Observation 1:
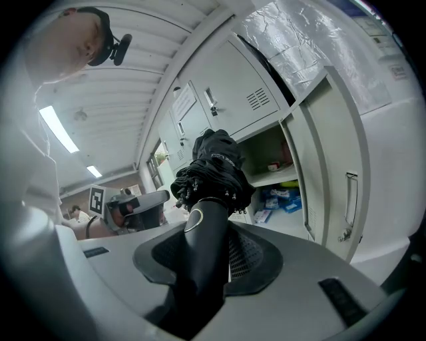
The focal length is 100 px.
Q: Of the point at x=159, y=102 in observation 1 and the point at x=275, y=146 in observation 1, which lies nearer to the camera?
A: the point at x=275, y=146 in observation 1
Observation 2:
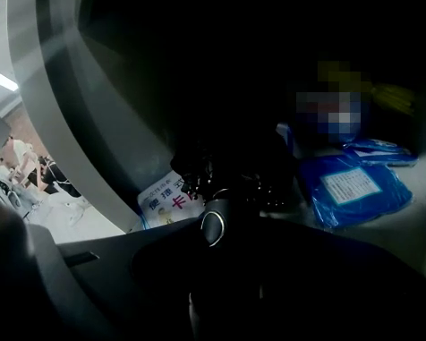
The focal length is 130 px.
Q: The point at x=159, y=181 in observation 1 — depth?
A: approx. 3.31 m
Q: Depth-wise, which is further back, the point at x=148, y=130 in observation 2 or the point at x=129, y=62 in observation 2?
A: the point at x=148, y=130 in observation 2
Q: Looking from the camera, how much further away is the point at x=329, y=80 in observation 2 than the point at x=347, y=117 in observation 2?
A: approx. 0.03 m
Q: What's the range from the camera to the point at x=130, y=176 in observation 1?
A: approx. 3.59 m
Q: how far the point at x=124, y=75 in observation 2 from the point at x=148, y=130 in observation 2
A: approx. 0.06 m
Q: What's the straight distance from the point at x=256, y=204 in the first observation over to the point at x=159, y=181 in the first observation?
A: approx. 3.48 m
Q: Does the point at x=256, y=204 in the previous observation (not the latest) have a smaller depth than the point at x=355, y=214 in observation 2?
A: no
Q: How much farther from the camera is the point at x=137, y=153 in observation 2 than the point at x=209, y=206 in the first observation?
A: 0.04 m
